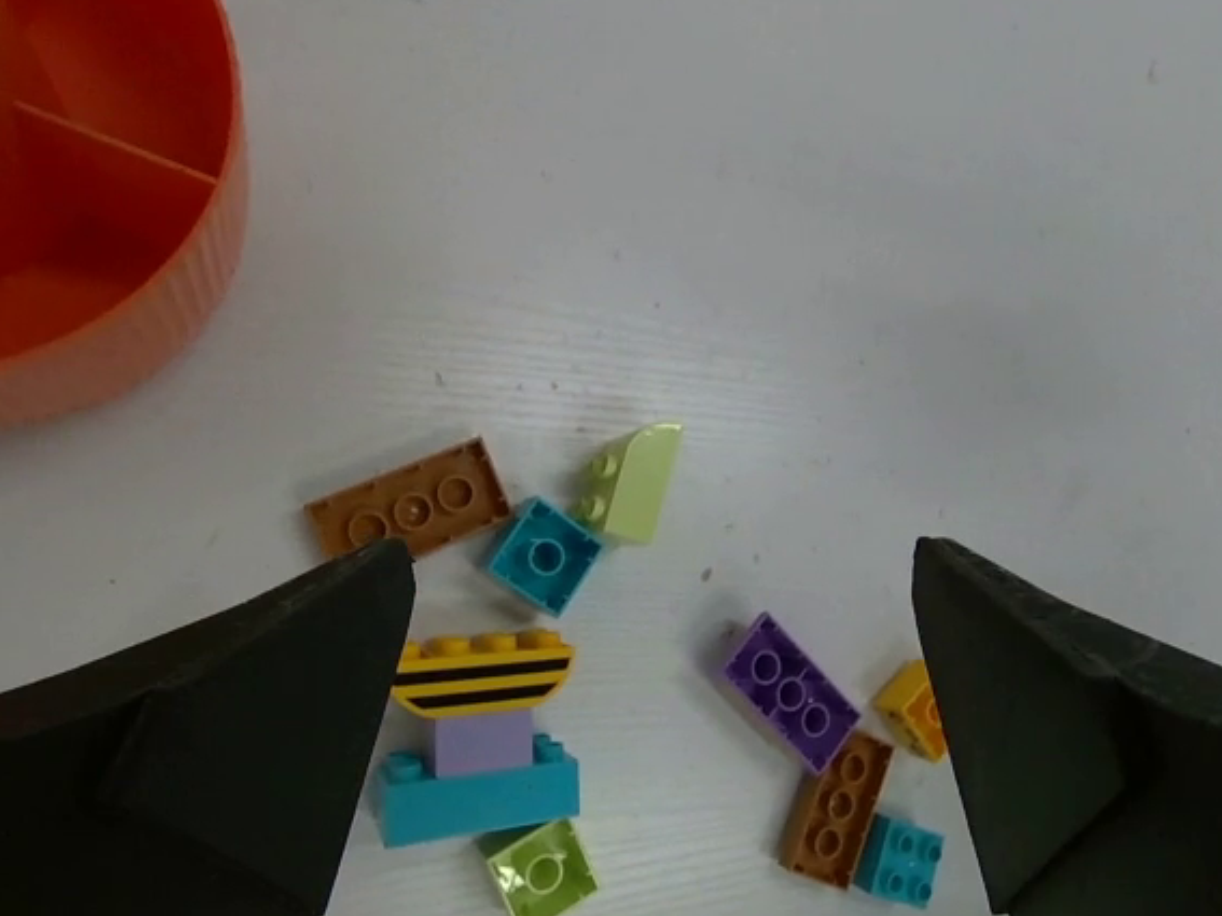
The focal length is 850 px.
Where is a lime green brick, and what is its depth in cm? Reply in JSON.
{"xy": [542, 871], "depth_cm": 29.1}
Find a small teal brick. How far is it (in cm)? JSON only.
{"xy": [421, 809], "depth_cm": 26.5}
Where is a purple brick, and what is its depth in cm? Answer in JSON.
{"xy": [776, 677], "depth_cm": 33.4}
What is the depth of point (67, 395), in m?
0.228
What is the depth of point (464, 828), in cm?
27.0
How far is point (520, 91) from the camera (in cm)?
33.5
